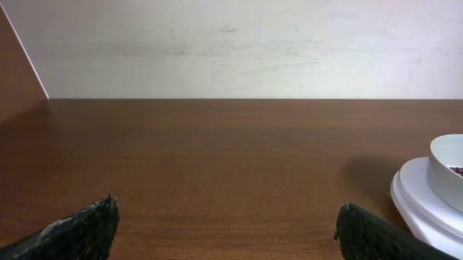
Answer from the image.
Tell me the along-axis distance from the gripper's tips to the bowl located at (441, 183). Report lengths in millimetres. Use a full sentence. Depth-wise, along the approach, the bowl located at (441, 183) lies in front of the fingers by 132 mm.
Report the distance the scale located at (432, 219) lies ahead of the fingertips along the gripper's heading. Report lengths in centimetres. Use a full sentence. The along-axis distance from the fingertips to the scale located at (432, 219) works out to 11.3 cm.
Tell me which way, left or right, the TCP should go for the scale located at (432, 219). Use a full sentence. The scale located at (432, 219) is positioned to the gripper's right.
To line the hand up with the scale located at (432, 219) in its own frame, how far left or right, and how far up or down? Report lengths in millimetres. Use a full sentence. The in-plane displacement from the gripper axis to the scale located at (432, 219) amounts to 217 mm right and 124 mm down.
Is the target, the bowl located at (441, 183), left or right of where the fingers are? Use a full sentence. From the hand's current position, the bowl located at (441, 183) is to the right.
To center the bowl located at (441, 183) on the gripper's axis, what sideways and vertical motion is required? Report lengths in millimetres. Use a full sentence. The alignment correction needed for the bowl located at (441, 183) in the tool frame is 229 mm right and 91 mm down.
